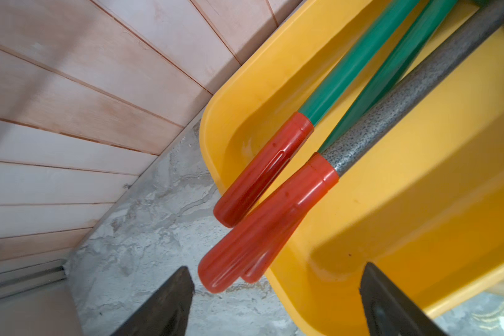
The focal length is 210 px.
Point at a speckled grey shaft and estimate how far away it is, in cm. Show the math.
Position in the image: (348, 148)
Edge pixels: (424, 59), (442, 80)
Size in the image = sqrt((442 - 424)^2 + (80 - 59)^2) = 28 px
Real size: about 2.0 cm
Depth = focal length * real size / size in the image = 210 * 2.0 / 28 = 15.0 cm
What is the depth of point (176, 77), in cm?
26.8
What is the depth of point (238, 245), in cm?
14.0
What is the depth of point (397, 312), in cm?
6.6
